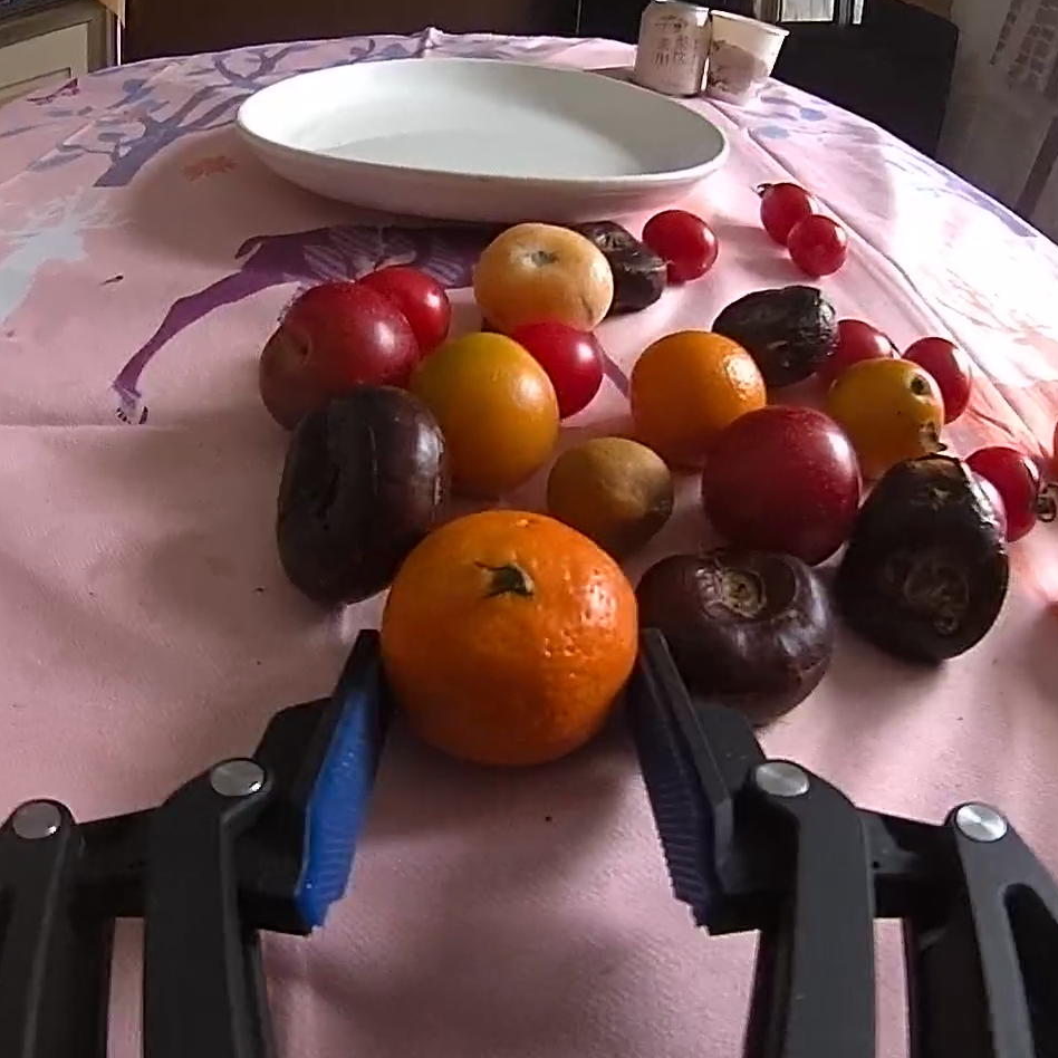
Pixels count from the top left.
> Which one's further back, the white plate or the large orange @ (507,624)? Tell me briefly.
The white plate.
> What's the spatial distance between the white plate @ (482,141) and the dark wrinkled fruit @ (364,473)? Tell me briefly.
About 0.30 m.
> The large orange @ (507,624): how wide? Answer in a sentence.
It's about 0.04 m across.
